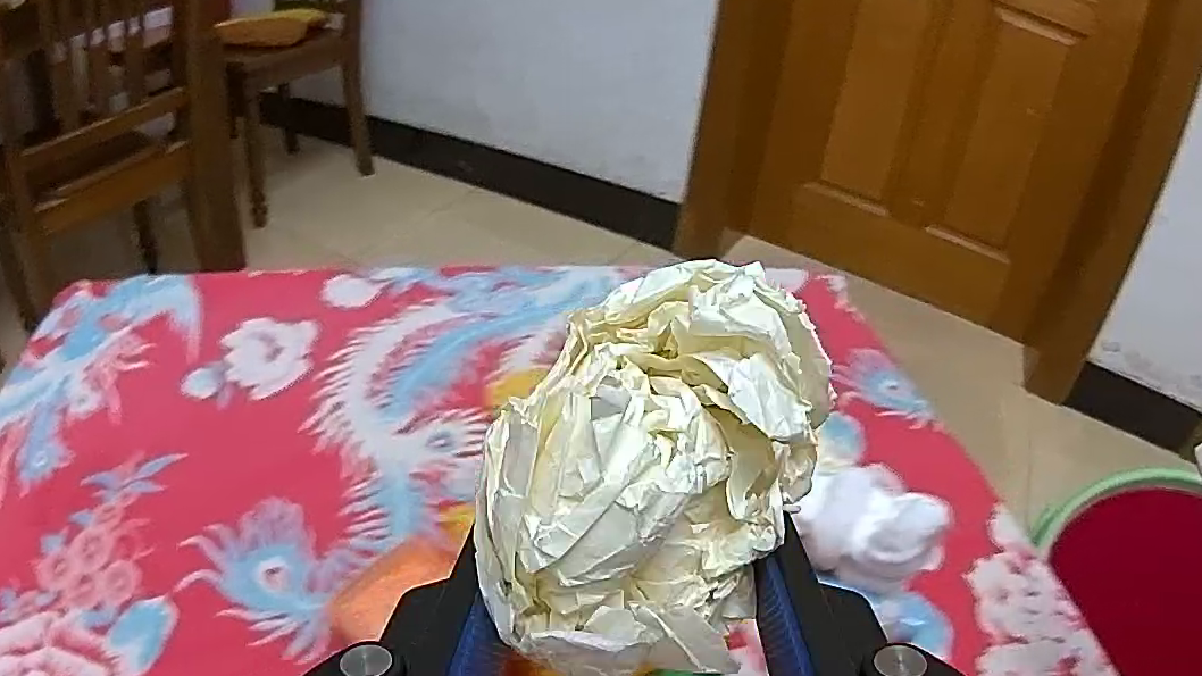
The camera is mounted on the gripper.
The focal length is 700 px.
<question>Along whichever side is longest, how long is the cream crinkled wrapper? Round it. Answer in a sentence.</question>
<answer>Taking its longest dimension, the cream crinkled wrapper measures about 7 cm.</answer>
<question>Is the cream crinkled wrapper more than 6 cm in width?</question>
<answer>no</answer>
<question>At what distance from the camera does the cream crinkled wrapper appear? Round it. Tell me briefly.</question>
<answer>The depth at the cream crinkled wrapper is 9 cm.</answer>
